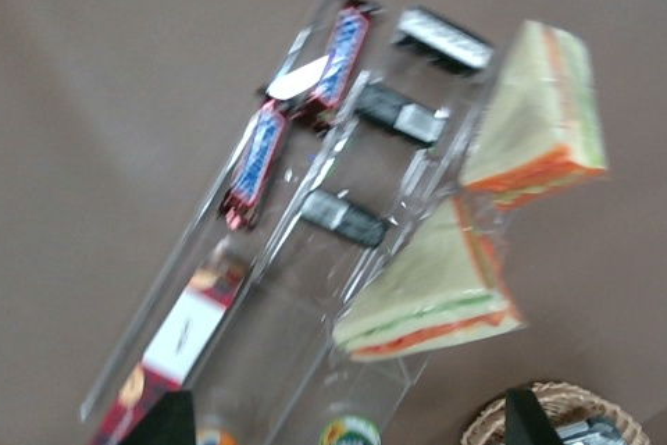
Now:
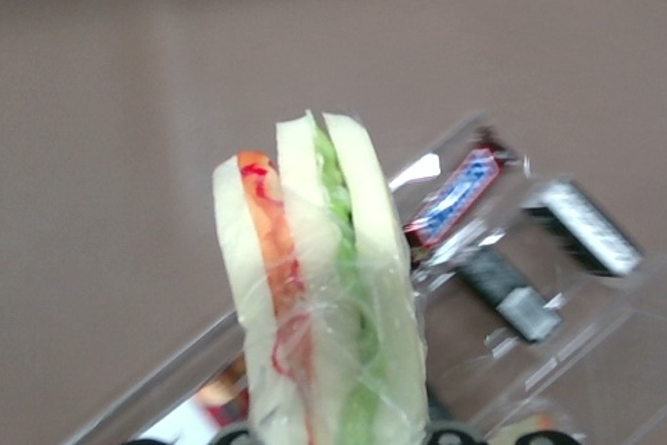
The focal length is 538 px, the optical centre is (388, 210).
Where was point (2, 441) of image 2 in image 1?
[50, 394]
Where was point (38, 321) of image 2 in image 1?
[32, 292]
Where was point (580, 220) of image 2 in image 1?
[435, 35]
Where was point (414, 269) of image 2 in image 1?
[327, 130]
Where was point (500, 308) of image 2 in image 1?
[396, 126]
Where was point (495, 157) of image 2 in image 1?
[361, 12]
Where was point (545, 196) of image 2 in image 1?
[400, 25]
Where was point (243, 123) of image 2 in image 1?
[133, 58]
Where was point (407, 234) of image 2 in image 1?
[310, 102]
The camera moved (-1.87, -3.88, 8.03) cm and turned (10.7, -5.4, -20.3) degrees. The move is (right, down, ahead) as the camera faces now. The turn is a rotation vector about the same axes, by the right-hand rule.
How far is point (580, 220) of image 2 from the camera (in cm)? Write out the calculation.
Match in image 1: (435, 35)
Lens distortion: small
Corrected for the turn = (435, 35) rotated by (-10.7, 5.4, 20.3) degrees = (523, 172)
Shift in x = 523 - 580 = -57 px
Pixels from centre = 523 - 388 = 135 px
Depth = (focal length * move right - pixels from centre * move ahead) / shift = (538 * (-1.87) - 135 * 8.03) / (-57) = (-1006.06 - 1084.05) / (-57) = -2090.11 / (-57) = 36.7 cm
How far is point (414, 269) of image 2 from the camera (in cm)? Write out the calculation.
Match in image 1: (327, 130)
Lens distortion: small
Corrected for the turn = (327, 130) rotated by (-10.7, 5.4, 20.3) degrees = (391, 222)
Shift in y = 222 - 269 = -47 px
Pixels from centre = 222 - 210 = 12 px
Depth = (focal length * move down - pixels from centre * move ahead) / shift = (538 * (-3.88) - 12 * 8.03) / (-47) = (-2087.44 - 96.36) / (-47) = -2183.8 / (-47) = 46.5 cm
